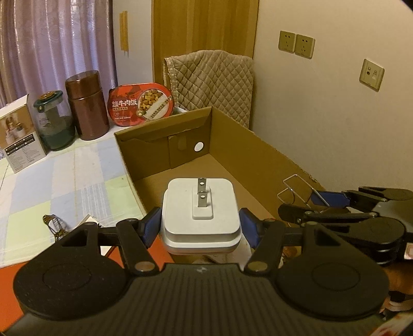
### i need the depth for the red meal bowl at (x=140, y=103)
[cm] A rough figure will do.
Close to 55 centimetres.

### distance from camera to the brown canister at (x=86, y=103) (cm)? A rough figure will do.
46 centimetres, roughly.

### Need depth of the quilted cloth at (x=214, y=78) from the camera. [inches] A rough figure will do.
Around 28 inches.

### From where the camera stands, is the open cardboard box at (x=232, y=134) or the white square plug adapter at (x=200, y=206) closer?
That would be the white square plug adapter.

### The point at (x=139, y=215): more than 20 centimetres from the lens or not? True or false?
True

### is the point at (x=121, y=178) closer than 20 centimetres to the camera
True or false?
False

